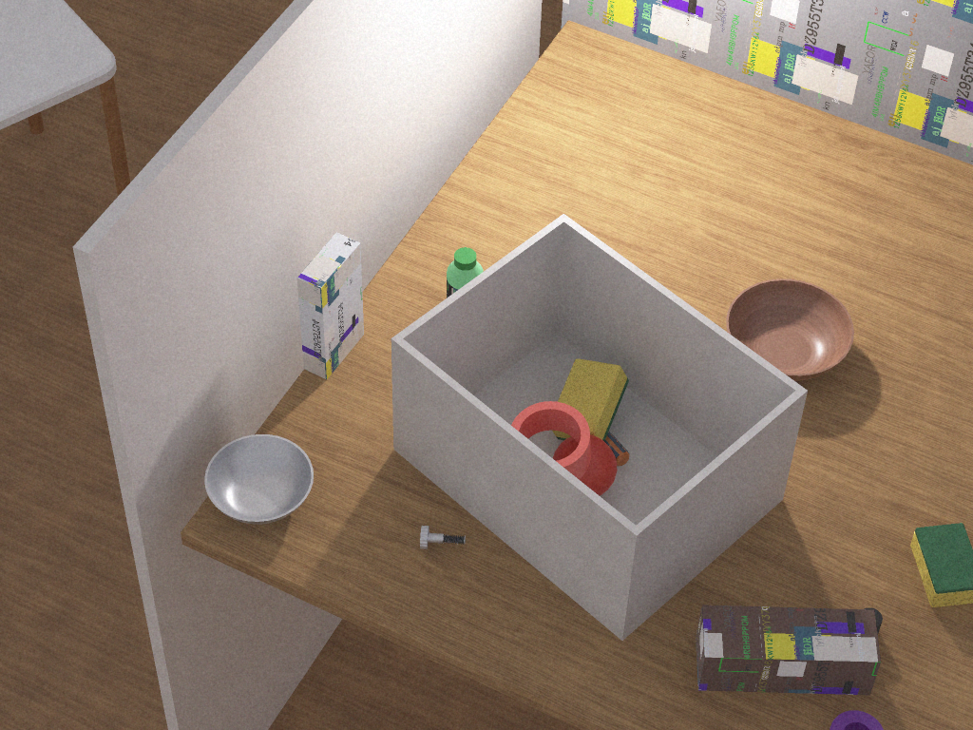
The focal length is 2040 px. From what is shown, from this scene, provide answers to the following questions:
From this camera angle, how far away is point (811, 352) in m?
2.738

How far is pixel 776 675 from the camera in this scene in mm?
2377

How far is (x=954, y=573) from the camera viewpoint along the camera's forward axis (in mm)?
2476

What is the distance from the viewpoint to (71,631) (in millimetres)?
3428

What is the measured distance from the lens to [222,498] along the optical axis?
8.374ft

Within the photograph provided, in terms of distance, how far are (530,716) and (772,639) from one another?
104.4cm

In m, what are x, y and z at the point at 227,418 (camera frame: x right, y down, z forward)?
(-0.340, 0.070, 2.680)

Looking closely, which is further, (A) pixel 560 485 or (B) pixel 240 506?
(B) pixel 240 506

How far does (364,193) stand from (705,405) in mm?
581

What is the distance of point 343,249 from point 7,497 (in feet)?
4.137

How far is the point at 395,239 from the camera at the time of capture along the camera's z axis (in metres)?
2.998

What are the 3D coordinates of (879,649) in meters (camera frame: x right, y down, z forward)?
(0.454, 0.329, 2.361)

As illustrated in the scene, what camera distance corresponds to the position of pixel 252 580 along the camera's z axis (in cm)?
299.1

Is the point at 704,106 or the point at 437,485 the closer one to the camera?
the point at 437,485

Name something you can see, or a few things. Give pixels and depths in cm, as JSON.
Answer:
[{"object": "bolt", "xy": [437, 538], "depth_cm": 251.5}, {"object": "sponge", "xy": [594, 394], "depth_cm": 260.0}]

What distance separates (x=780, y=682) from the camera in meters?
2.390

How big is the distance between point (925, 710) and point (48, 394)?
192.1 cm

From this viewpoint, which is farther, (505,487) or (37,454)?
(37,454)
